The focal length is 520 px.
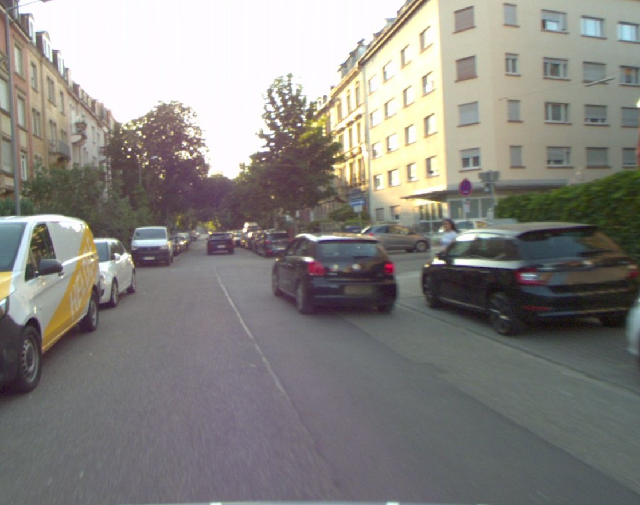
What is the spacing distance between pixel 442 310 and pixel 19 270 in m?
7.14

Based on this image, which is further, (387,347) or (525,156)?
(525,156)

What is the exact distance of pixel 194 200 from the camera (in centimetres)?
4899

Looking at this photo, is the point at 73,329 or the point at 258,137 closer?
the point at 73,329

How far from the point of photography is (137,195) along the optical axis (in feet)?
149

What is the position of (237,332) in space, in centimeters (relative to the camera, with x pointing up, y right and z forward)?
(-127, -137, 824)

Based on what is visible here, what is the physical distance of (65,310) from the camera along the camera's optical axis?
6229mm

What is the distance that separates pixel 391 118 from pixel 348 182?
13.7 meters

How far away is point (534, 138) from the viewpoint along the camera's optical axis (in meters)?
35.0

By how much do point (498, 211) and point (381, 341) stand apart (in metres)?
9.32

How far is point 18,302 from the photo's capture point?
4.82m

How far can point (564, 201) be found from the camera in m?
13.3

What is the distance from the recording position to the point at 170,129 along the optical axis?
150 ft

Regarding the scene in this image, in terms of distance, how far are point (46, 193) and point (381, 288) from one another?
62.7 feet

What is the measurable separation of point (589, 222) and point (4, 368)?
12.1 metres

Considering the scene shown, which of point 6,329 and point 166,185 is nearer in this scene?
point 6,329

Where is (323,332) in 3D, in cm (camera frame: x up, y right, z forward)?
(-126, -3, 838)

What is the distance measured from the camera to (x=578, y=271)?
284 inches

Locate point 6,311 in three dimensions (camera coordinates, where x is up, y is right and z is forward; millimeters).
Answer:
(-571, -3011, 4521)

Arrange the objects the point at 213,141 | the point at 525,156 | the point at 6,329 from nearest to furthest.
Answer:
the point at 6,329 < the point at 525,156 < the point at 213,141

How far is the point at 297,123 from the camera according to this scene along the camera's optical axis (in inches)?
1169

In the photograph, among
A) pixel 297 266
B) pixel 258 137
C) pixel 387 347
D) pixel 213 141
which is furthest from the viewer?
pixel 213 141

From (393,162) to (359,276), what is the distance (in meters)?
36.4
